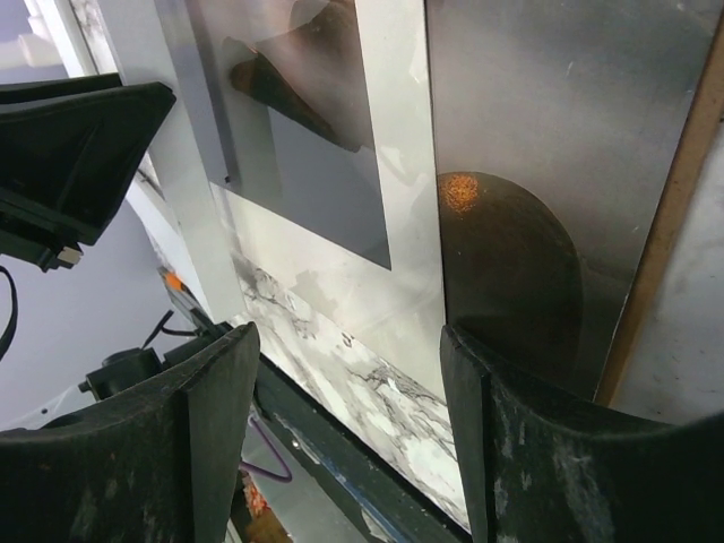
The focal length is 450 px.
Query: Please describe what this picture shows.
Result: A tilted close-up view shows two black gripper fingers before flat, framed panels with glossy or grey surfaces, with a marble-patterned surface below, another black gripper-like device at the upper left, and assorted equipment in the background.
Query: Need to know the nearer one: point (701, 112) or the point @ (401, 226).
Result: point (701, 112)
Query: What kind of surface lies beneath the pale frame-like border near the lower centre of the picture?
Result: A white surface with dark, marble-like veining lies beneath it.
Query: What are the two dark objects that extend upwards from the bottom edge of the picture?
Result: They appear to be the black fingers of the gripper that carries the camera.
